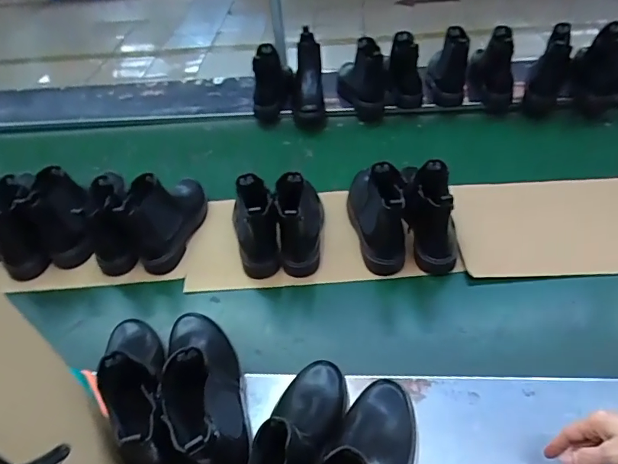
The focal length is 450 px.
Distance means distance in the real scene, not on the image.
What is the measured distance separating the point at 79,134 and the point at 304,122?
664 mm

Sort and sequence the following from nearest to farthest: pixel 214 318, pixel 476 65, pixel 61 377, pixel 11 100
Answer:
pixel 61 377
pixel 214 318
pixel 476 65
pixel 11 100

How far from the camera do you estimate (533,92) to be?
111.8 cm

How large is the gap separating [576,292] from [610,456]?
0.388m

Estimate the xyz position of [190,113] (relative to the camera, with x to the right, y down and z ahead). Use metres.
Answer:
(-0.337, -0.337, 1.286)

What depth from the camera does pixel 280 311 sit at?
2.662 ft

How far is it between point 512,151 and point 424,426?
2.668 ft

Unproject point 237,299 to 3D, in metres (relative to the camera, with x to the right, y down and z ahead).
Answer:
(-0.130, 0.122, 0.822)

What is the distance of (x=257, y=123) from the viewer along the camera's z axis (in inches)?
48.61

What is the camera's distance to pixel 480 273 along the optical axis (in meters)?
1.105

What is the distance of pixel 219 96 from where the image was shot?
54.02 inches

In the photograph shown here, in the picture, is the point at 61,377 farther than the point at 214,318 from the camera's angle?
No

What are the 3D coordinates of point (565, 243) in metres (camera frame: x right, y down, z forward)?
(0.595, 0.027, 1.046)

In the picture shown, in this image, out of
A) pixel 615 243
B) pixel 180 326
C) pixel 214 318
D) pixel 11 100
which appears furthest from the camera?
pixel 11 100

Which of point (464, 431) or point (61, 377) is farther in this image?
point (464, 431)

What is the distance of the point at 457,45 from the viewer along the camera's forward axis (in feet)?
3.509

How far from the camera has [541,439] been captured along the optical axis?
579 millimetres

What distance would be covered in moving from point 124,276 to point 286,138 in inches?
20.23

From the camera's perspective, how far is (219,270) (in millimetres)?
872

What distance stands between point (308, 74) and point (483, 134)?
483mm

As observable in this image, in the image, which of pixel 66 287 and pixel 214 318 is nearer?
pixel 214 318

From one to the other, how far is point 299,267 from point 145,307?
29.4 centimetres

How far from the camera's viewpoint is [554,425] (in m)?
0.587
